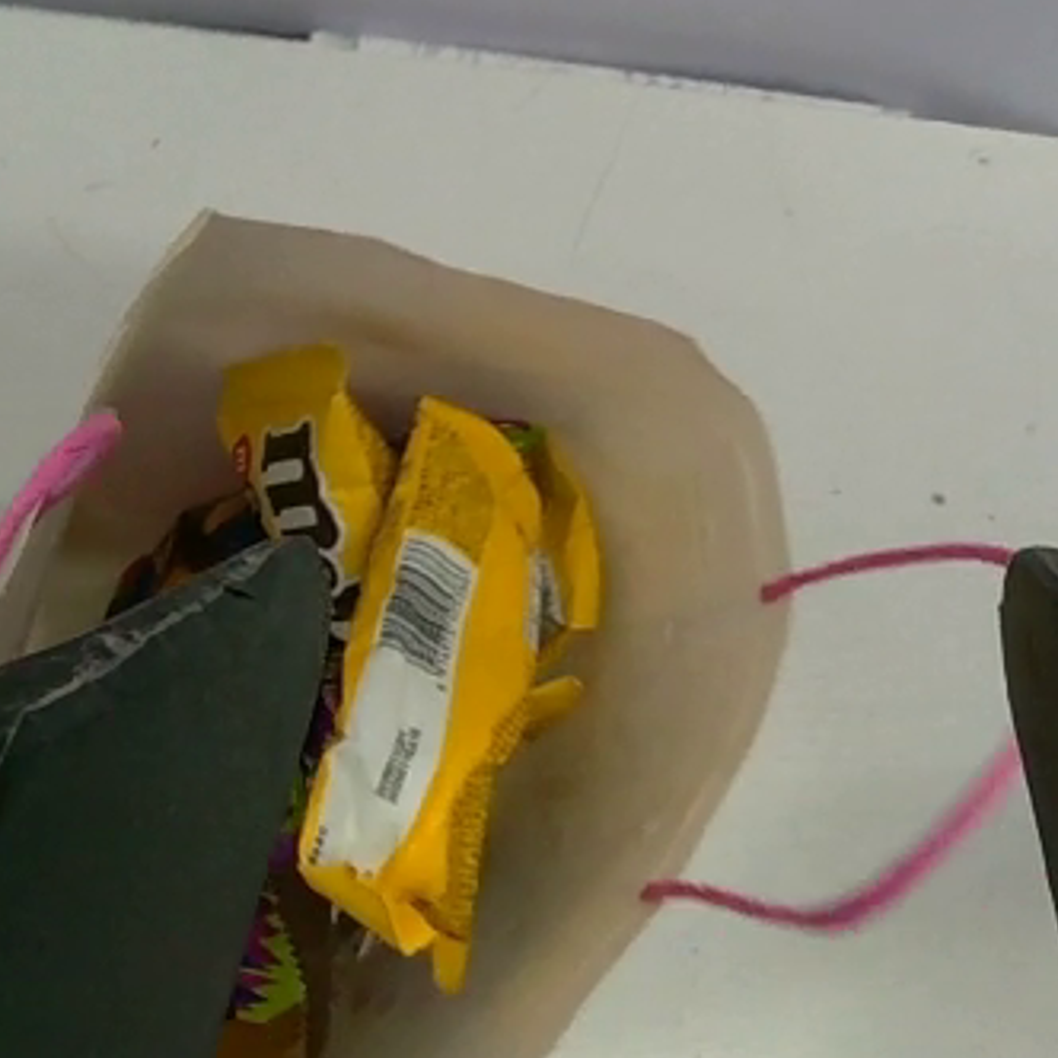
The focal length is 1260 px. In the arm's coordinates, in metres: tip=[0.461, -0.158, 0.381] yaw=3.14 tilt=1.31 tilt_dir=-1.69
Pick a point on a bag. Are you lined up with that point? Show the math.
Bag: pixel (603, 804)
Where the gripper would land if lowered straight down: (436, 736)
Offset right in the image: about 0.048 m
Offset up in the image: about -0.008 m
Image right, in the arm's axes = (cos(yaw), sin(yaw)) = (cos(3.14), sin(3.14)) = (-1.000, 0.002)
Image up, in the arm's axes = (-sin(yaw), cos(yaw)) = (-0.002, -1.000)
Move = offset right * image right + offset up * image up = 0.048 * (-1.000, 0.002) + (-0.008) * (-0.002, -1.000) = (-0.048, 0.008) m
Goal = tip + move = (0.461, -0.158) + (-0.048, 0.008) = (0.413, -0.150) m
Distance to move = sqrt((-0.048)^2 + 0.008^2) = 0.049 m
Lined up (within 0.02 m)? 0.049 >= 0.02, so no
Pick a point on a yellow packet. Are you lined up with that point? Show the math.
Yellow packet: pixel (313, 460)
Where the gripper would land if lowered straight down: (436, 736)
Offset right in the image: about -0.030 m
Offset up in the image: about 0.064 m
Image right, in the arm's axes = (cos(yaw), sin(yaw)) = (cos(3.14), sin(3.14)) = (-1.000, 0.002)
Image up, in the arm's axes = (-sin(yaw), cos(yaw)) = (-0.002, -1.000)
Move = offset right * image right + offset up * image up = -0.030 * (-1.000, 0.002) + 0.064 * (-0.002, -1.000) = (0.030, -0.064) m
Goal = tip + move = (0.461, -0.158) + (0.030, -0.064) = (0.491, -0.222) m
Distance to move = sqrt(0.030^2 + (-0.064)^2) = 0.071 m
Lined up (within 0.02 m)? 0.071 >= 0.02, so no
